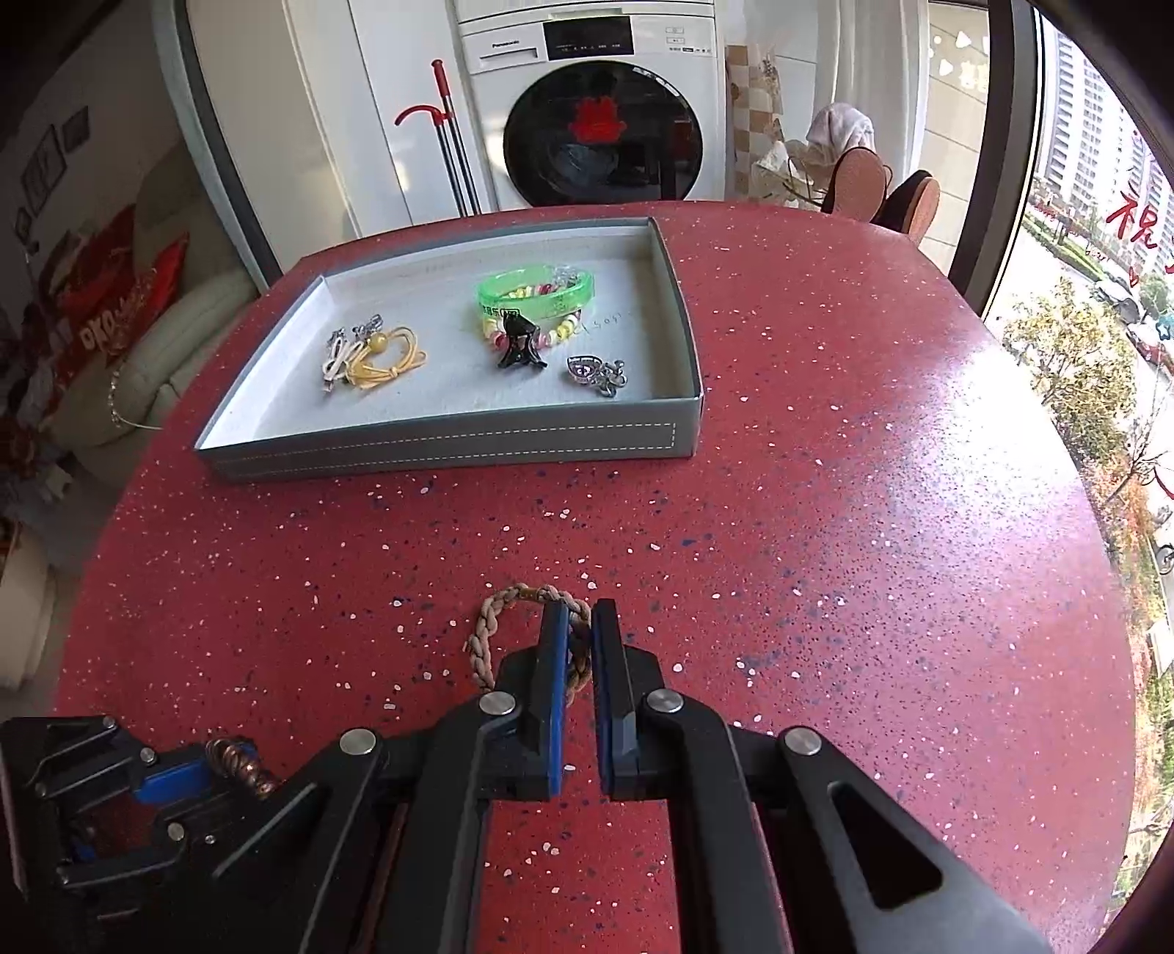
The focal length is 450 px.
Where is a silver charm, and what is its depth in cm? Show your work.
Pixel: (593, 372)
Edge pixels: (568, 370), (626, 381)
Size in pixels = sqrt((626 - 568)**2 + (381 - 370)**2) = 59 px
Real size ~ 3.1 cm
Distance from the camera = focal length * real size / size in pixels = 450 * 3.1 / 59 = 23.6 cm
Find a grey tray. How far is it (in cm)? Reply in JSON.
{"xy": [368, 428], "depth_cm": 18.7}
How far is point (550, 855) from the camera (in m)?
0.116
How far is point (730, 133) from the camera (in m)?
0.824
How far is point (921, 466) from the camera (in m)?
0.181
